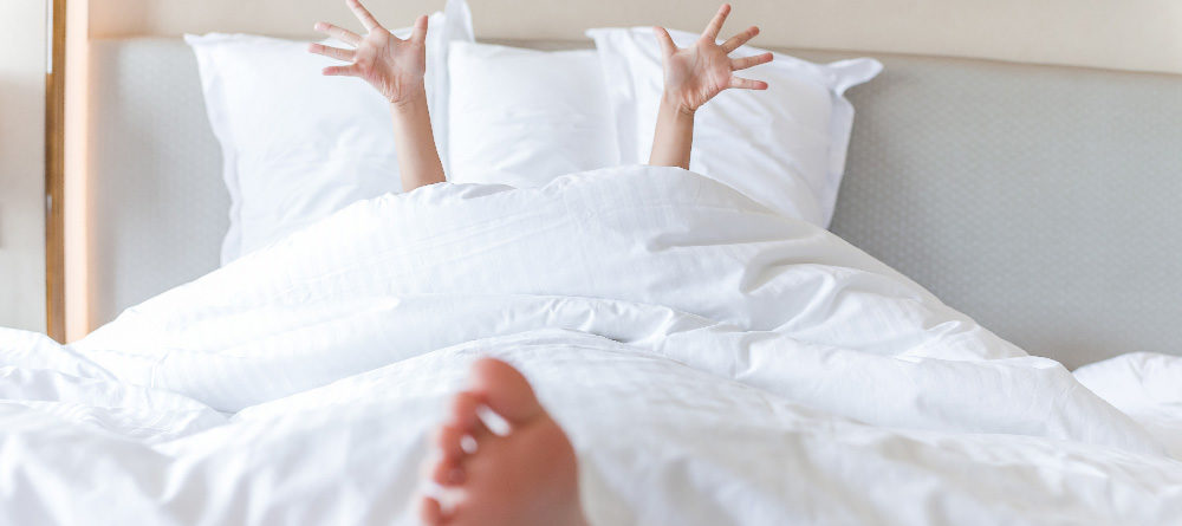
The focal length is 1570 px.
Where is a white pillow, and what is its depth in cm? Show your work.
Position in the image: (746, 122)
Endpoints: (604, 75), (843, 153)
Size in pixels = sqrt((843 - 604)^2 + (153 - 75)^2) = 251 px
Physical size ≈ 56.0 cm
Depth = focal length * physical size / size in pixels = 1570 * 56.0 / 251 = 350.3 cm
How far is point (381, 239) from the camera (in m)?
2.458
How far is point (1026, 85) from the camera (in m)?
3.702
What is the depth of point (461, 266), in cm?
240.8
